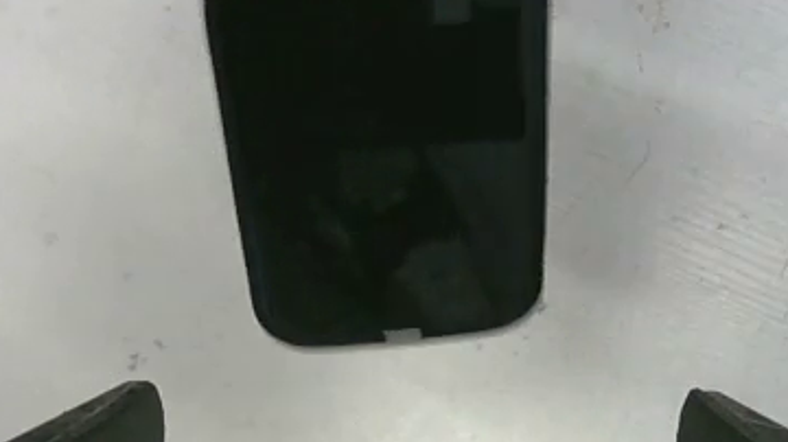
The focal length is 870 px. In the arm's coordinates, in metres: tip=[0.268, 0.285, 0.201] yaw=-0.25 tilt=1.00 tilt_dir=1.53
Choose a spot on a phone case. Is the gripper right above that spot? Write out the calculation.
Phone case: at (375, 130)
Going straight down, the gripper lands at: (589, 394)
Gap right in the image ≈ -0.022 m
Gap up in the image ≈ 0.061 m
Image right, in the arm's axes = (cos(yaw), sin(yaw)) = (cos(-0.25), sin(-0.25)) = (0.969, -0.247)
Image up, in the arm's axes = (-sin(yaw), cos(yaw)) = (0.247, 0.969)
Move = gap right · image right + gap up · image up = -0.022 · (0.969, -0.247) + 0.061 · (0.247, 0.969) = (-0.006, 0.065) m
New position = tip + move = (0.268, 0.285) + (-0.006, 0.065) = (0.262, 0.350) m
Distance to move = √((-0.006)² + 0.065²) = 0.065 m
Lined up (within 0.02 m)? 0.065 ≥ 0.02, so no
